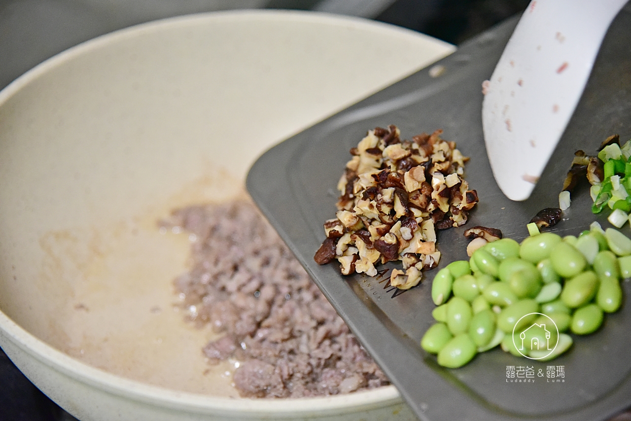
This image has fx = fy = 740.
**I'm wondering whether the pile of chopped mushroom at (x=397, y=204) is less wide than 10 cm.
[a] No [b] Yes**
[b] Yes

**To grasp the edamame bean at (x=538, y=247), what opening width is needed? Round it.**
1 cm

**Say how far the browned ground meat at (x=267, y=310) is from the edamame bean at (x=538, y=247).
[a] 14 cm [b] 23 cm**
[a] 14 cm

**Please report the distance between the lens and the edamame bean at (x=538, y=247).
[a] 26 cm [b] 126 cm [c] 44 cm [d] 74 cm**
[a] 26 cm

